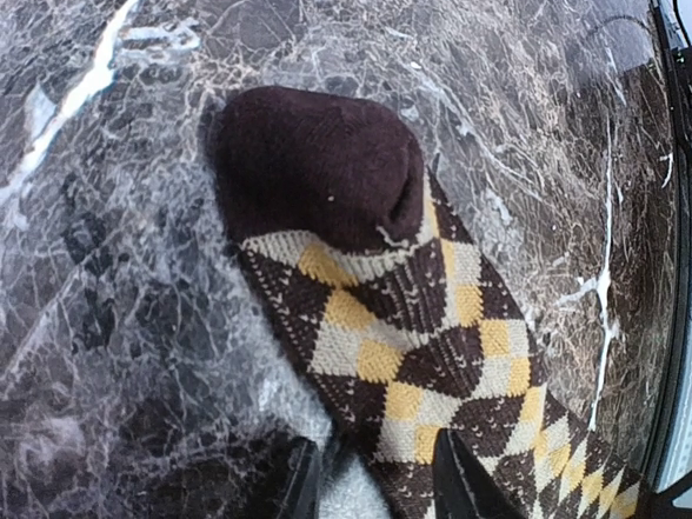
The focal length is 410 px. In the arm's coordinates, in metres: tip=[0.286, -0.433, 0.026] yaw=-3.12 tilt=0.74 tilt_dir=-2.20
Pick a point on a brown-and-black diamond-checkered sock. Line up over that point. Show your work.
Brown-and-black diamond-checkered sock: at (401, 324)
Going straight down, the gripper lands at: (358, 438)
Offset right in the image ≈ 0.007 m
Offset up in the image ≈ 0.032 m
Image right, in the arm's axes = (cos(yaw), sin(yaw)) = (cos(-3.12), sin(-3.12)) = (-1.000, -0.022)
Image up, in the arm's axes = (-sin(yaw), cos(yaw)) = (0.022, -1.000)
Move = offset right × image right + offset up × image up = 0.007 × (-1.000, -0.022) + 0.032 × (0.022, -1.000) = (-0.006, -0.032) m
Goal = tip + move = (0.286, -0.433) + (-0.006, -0.032) = (0.280, -0.465) m
Length of the move = √((-0.006)² + (-0.032)²) = 0.033 m
Already lined up (within 0.02 m)? 0.033 ≥ 0.02, so no
